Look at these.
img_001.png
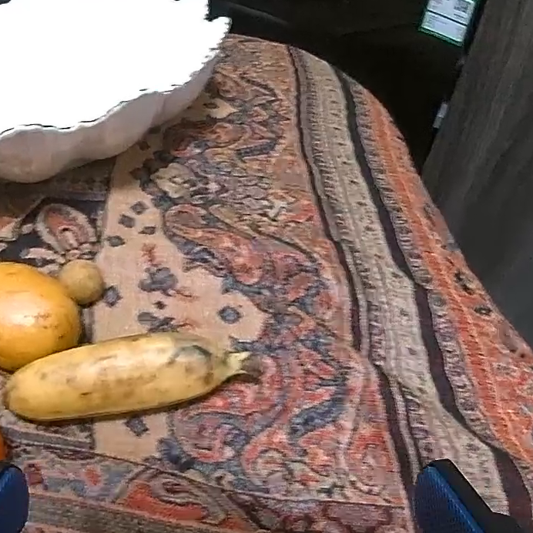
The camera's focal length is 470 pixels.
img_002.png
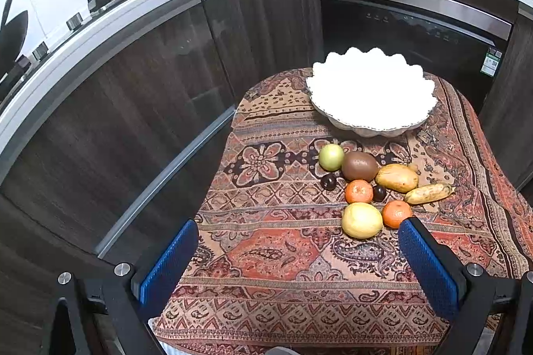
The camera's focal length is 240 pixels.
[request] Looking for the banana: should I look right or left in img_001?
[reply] Left
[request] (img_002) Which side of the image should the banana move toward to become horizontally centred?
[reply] Left
